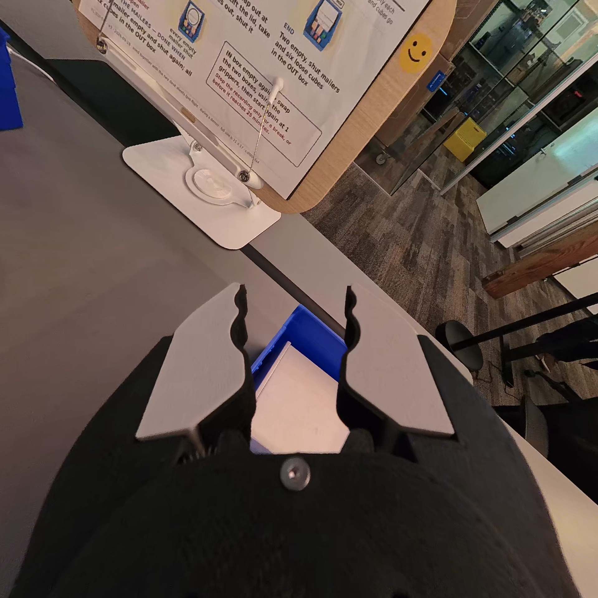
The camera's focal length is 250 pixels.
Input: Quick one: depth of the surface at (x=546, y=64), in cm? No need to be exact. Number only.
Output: 351
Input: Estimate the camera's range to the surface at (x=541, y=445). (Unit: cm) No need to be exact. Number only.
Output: 70
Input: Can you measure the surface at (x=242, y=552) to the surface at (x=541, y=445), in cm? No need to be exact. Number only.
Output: 101
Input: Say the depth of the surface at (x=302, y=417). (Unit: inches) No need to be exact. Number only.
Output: 10
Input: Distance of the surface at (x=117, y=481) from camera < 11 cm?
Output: yes
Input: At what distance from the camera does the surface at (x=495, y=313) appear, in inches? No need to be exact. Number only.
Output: 95
